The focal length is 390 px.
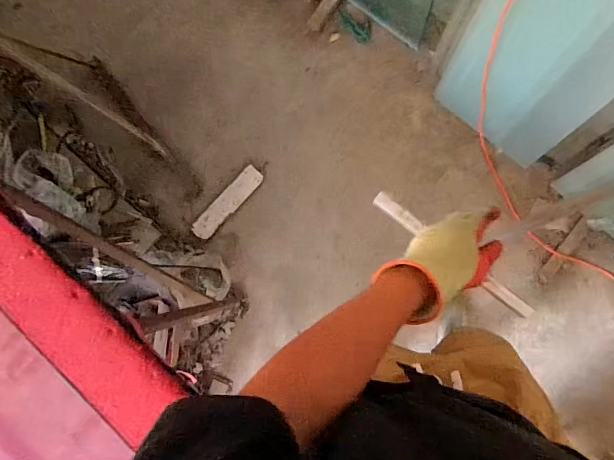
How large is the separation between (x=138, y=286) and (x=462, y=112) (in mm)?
1340

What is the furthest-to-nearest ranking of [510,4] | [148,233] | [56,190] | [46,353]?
[148,233]
[56,190]
[510,4]
[46,353]

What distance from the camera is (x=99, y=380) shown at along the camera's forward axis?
0.696 meters

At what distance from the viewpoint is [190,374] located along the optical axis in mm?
1374

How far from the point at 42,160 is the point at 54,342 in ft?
2.867

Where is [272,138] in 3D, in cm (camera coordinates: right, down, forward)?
(-13.8, -36.6, 162.5)

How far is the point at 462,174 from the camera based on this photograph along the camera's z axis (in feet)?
4.889

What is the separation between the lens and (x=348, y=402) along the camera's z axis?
1.290ft

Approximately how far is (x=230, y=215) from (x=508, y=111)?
1.077 meters

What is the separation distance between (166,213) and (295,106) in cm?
67.3

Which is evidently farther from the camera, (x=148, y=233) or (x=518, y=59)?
(x=148, y=233)

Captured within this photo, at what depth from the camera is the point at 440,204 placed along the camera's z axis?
148.7cm

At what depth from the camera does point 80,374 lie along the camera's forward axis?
69.5 cm

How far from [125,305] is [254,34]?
1.203m

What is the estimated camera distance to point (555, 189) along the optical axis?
139.9cm

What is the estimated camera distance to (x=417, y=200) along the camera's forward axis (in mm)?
1477

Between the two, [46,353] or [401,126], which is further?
[401,126]

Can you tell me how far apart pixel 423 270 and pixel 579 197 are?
1.238m

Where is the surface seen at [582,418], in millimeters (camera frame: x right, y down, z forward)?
(987, 677, 1318)

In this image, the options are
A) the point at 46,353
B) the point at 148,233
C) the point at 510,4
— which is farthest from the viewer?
the point at 148,233

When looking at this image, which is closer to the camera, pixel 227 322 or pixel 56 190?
pixel 56 190

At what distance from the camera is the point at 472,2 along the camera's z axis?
49.45 inches

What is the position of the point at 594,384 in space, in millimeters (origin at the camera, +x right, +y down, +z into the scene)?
(1025, 552, 1321)
